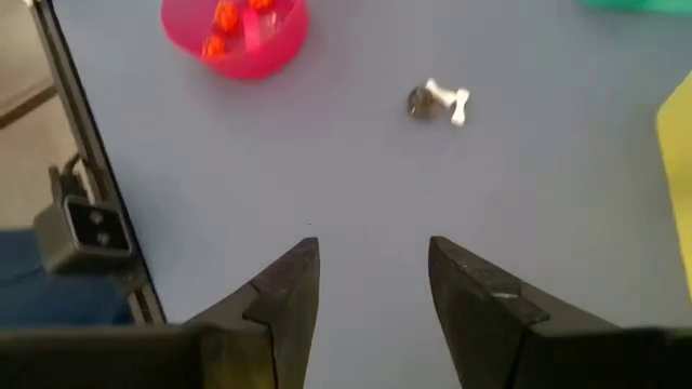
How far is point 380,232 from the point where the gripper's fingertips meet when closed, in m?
0.130

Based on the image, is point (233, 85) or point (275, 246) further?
point (233, 85)

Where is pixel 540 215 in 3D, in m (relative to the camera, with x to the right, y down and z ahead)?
(0.123, 0.013, 0.221)

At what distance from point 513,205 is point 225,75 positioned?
9.64 inches

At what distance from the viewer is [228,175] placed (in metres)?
0.274

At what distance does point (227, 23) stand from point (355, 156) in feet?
0.550

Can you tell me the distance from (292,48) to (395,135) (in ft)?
0.370

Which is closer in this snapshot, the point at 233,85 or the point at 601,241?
the point at 601,241

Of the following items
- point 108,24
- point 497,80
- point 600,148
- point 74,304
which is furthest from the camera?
point 108,24

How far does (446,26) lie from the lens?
27.4 cm

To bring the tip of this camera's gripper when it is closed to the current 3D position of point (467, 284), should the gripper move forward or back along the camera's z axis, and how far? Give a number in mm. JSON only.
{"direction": "back", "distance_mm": 29}

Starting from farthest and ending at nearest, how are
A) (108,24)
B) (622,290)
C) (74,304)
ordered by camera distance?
(108,24) > (74,304) > (622,290)

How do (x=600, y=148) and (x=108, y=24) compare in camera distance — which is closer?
(x=600, y=148)

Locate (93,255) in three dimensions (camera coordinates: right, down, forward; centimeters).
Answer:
(-16.3, 3.9, 22.5)

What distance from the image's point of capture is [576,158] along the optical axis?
22.7 centimetres

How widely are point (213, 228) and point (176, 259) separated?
1.43 inches

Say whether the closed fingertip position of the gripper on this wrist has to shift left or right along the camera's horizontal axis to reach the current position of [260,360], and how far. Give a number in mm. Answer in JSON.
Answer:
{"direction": "left", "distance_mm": 23}

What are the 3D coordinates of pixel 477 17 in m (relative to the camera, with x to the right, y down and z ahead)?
(0.102, -0.137, 0.270)

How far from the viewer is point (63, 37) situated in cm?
36.8

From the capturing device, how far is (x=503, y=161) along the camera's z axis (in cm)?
23.5

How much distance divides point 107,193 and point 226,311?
28.8 centimetres

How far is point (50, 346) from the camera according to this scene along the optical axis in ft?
0.115

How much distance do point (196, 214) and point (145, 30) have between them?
20.5cm

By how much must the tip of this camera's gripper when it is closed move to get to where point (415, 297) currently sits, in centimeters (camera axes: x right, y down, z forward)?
(3.4, 4.7, 11.3)

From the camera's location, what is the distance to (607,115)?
0.757 ft

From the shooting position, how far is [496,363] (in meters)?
0.069

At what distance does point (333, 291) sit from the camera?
0.234 meters
